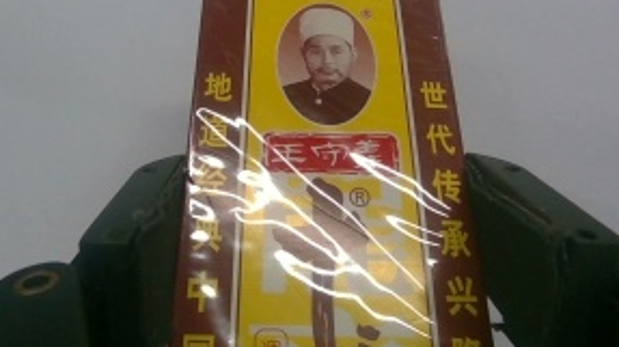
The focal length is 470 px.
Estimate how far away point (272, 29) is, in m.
0.105
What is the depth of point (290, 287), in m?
0.081
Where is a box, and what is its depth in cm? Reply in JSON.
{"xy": [331, 307], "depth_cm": 8.0}
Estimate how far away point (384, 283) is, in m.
0.082
